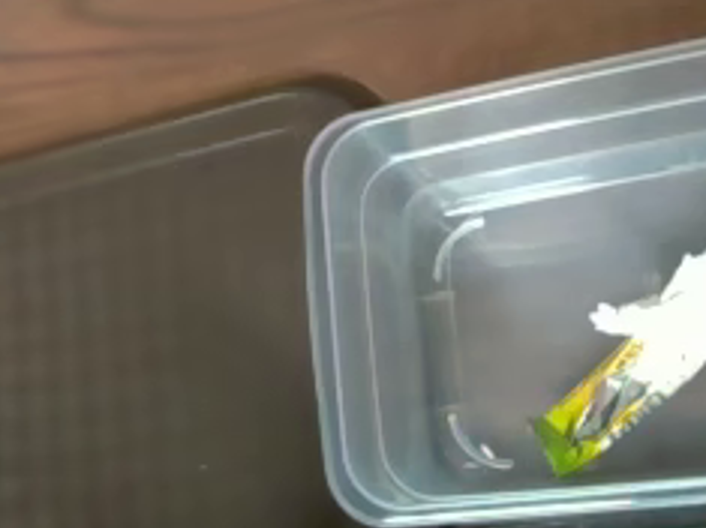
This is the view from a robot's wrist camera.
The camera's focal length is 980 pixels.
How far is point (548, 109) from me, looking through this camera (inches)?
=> 13.0 in or so.
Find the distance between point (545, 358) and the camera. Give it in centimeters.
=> 37.9 cm, roughly.
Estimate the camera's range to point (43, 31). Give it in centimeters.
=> 50.5 cm, roughly.
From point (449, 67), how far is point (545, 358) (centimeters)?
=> ~13.5 cm
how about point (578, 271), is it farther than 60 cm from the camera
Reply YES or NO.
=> NO
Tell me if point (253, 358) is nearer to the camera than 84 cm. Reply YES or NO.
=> YES
